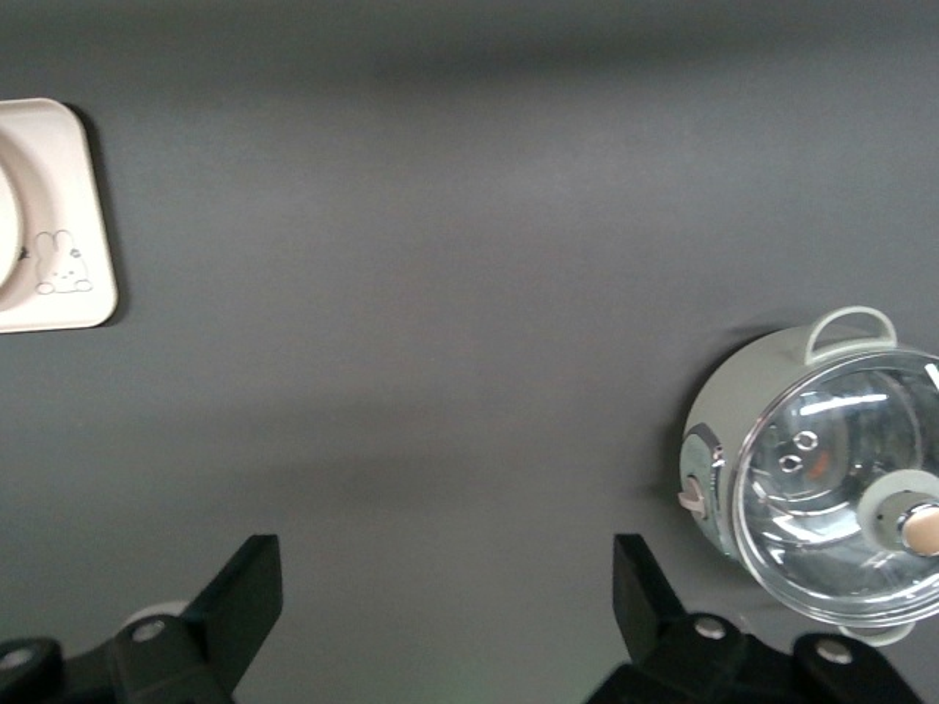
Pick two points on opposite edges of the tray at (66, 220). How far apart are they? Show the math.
Actual size ≈ 22.2 cm
Edges: (59, 103), (59, 329)
Size in the image = 329 − 103 = 226 px
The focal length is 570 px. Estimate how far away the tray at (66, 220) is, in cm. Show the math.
Distance = focal length × actual size ÷ size in the image = 570 × 22.2 ÷ 226 = 56.0 cm
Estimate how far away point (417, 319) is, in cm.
57.7
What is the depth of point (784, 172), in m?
0.537
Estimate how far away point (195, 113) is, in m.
0.544
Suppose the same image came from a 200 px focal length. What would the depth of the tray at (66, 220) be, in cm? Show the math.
Distance = focal length × actual size ÷ size in the image = 200 × 22.2 ÷ 226 = 19.6 cm
